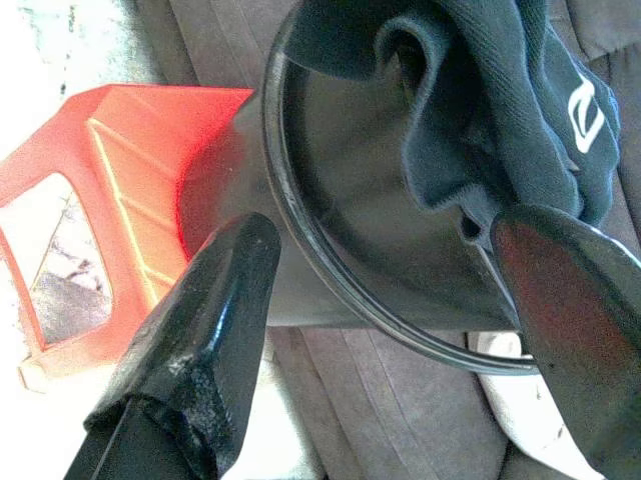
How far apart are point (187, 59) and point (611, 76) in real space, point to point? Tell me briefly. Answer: It comes to 86.9 cm.
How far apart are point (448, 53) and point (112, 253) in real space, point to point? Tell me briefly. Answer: It comes to 31.4 cm.
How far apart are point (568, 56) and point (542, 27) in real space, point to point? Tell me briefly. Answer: It comes to 5.8 cm.
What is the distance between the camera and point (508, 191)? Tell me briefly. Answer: That's 14.3 cm.
